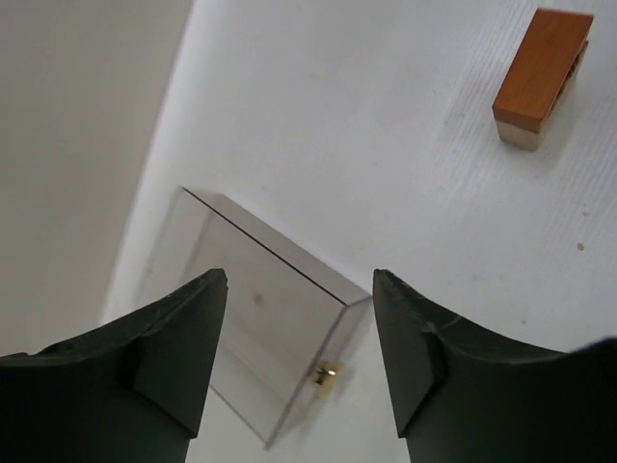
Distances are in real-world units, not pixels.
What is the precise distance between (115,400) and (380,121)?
33.1cm

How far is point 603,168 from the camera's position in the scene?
10.67 inches

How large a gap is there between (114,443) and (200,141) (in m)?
0.43

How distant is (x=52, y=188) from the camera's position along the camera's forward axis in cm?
42.6

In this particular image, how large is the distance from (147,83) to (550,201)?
0.46 metres

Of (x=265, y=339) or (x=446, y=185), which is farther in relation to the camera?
(x=265, y=339)

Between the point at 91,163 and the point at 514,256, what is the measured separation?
1.524 feet

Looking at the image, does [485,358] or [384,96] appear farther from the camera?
[384,96]

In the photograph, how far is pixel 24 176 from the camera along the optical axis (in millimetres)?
397

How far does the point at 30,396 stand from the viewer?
0.163 ft

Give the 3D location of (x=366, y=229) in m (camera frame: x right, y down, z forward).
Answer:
(0.053, -0.007, 0.359)

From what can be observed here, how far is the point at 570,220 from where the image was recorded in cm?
28.1

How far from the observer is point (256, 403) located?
42.1 cm

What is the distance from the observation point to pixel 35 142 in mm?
391

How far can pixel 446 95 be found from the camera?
323mm

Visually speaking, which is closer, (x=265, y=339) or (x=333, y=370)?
(x=333, y=370)

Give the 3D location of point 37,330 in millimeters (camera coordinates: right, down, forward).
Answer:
(-358, 122, 487)

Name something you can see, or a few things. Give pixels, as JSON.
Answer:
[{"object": "clear plastic box", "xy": [261, 317]}]
